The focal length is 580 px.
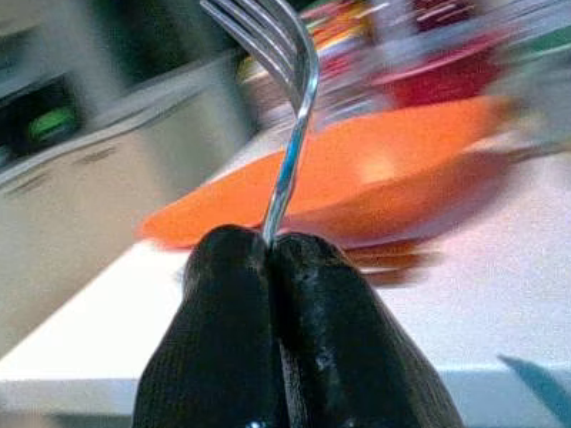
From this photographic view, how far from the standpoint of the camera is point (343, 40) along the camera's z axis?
0.651m

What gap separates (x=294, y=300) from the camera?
0.077 m

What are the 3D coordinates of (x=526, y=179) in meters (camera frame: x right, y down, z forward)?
(0.166, -0.025, 0.425)

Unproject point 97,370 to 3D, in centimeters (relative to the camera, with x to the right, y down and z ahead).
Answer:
(-13.4, 11.1, 40.2)

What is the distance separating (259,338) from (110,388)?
0.359 metres

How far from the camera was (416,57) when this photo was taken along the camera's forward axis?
62.0 cm

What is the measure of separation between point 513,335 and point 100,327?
0.325 metres

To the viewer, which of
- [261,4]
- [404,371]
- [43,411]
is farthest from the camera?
[43,411]

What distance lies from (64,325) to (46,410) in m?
0.082

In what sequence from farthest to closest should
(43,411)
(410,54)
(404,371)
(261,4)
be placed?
(410,54) → (43,411) → (261,4) → (404,371)

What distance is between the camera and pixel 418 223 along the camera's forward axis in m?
0.375

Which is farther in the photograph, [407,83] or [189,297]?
[407,83]

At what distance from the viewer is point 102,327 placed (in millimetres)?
471

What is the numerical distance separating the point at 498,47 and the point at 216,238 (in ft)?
1.533

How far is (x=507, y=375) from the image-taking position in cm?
26.0

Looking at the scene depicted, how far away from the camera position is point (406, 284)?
0.354m

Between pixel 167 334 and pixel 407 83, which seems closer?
pixel 167 334

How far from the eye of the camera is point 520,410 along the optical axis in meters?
0.265

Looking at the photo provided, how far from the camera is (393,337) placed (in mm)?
69

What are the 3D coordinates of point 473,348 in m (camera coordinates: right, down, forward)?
(0.086, 0.062, 0.280)

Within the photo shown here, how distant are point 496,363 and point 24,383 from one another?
0.347 metres

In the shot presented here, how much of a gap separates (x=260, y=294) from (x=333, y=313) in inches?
0.40

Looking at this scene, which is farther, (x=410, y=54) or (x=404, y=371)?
(x=410, y=54)
